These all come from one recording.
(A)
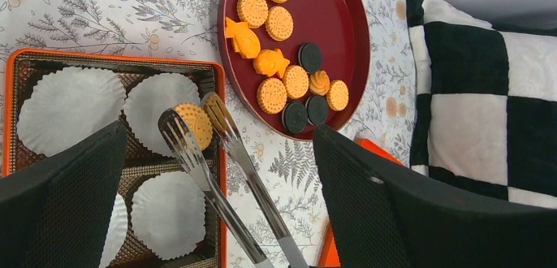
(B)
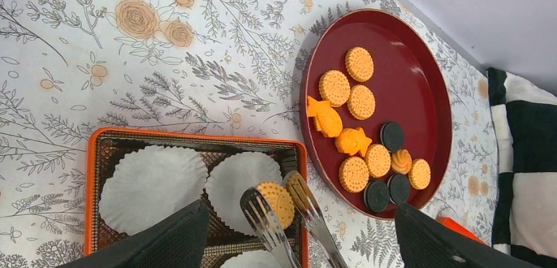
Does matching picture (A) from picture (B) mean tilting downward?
yes
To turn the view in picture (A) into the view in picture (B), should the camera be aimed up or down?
up
